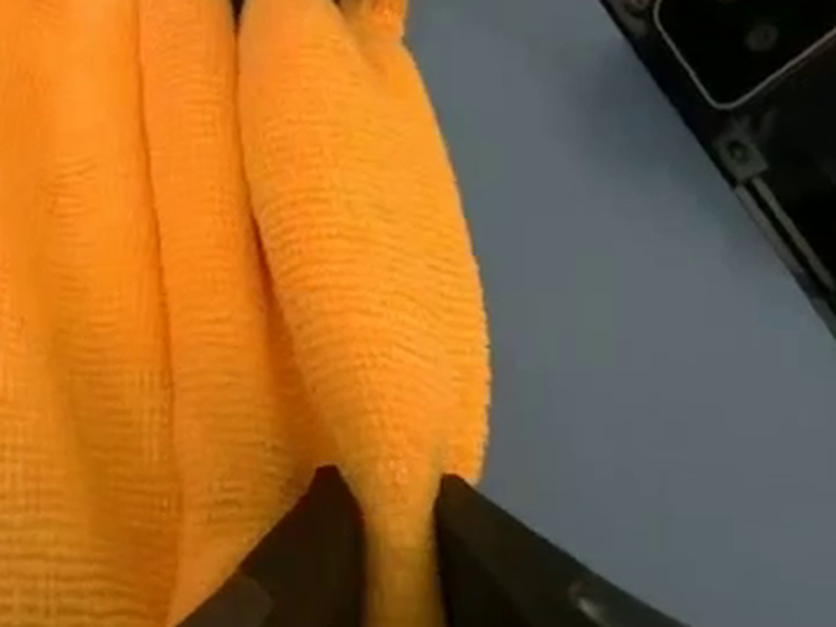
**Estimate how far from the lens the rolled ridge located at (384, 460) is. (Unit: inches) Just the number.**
4.0

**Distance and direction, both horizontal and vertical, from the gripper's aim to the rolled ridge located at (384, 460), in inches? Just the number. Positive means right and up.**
[-0.1, 0.4]

